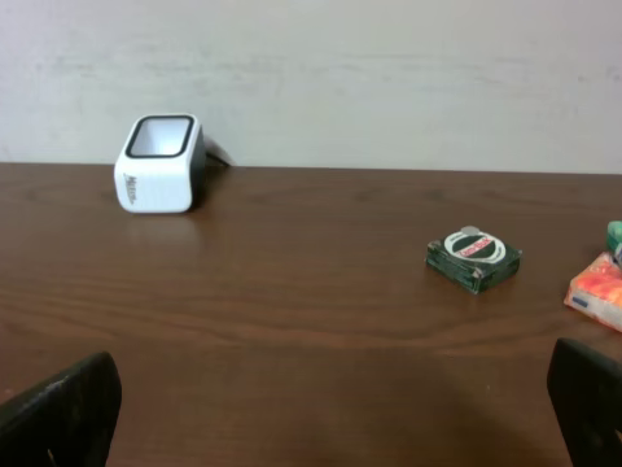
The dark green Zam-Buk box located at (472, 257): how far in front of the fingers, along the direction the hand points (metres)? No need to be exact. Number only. 0.27
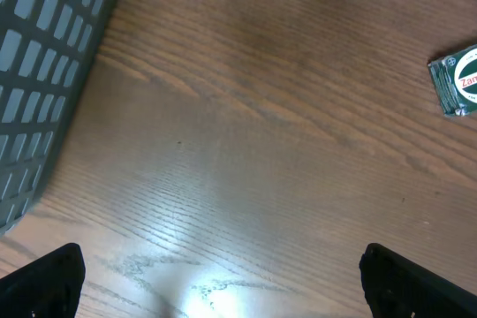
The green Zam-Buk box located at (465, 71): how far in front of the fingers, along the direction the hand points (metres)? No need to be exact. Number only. 0.23
